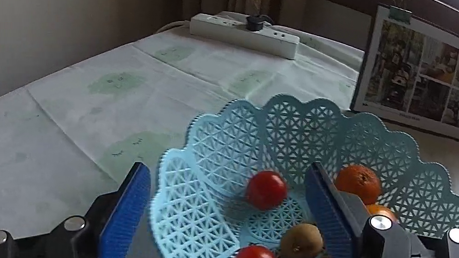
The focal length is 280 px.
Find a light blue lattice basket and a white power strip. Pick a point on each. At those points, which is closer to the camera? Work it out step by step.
Light blue lattice basket: pixel (201, 216), depth ≈ 16.4 cm
White power strip: pixel (273, 42), depth ≈ 44.8 cm
Depths: 16.4 < 44.8
Closer to the camera: light blue lattice basket
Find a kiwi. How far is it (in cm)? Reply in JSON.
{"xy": [301, 243], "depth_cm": 14.9}
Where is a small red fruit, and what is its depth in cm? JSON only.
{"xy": [267, 187], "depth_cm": 18.2}
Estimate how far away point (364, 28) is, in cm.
74.0
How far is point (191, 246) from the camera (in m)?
0.140
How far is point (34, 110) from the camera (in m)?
0.246
